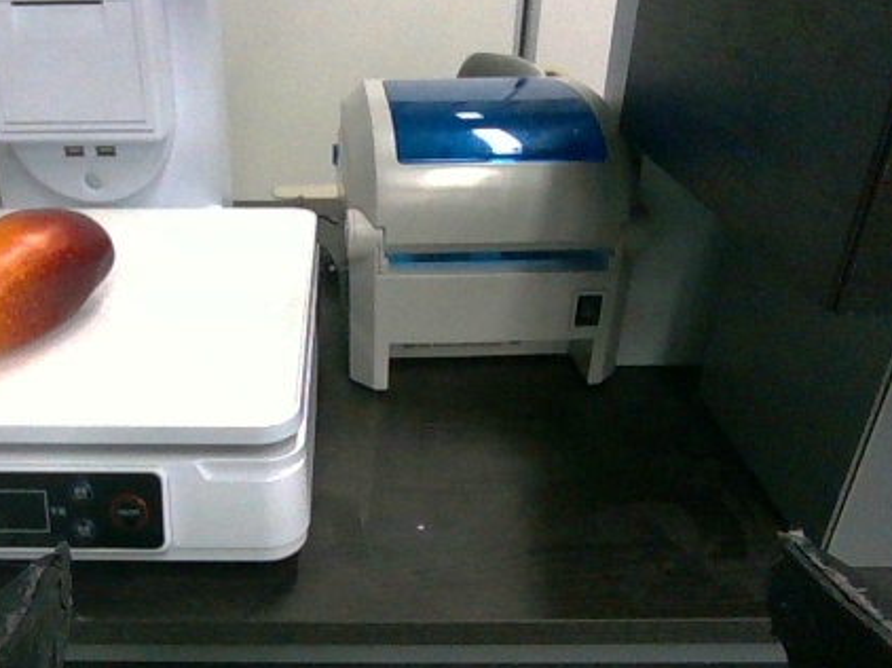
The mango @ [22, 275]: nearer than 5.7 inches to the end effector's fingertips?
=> No.
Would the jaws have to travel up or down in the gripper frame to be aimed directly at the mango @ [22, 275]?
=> Down.
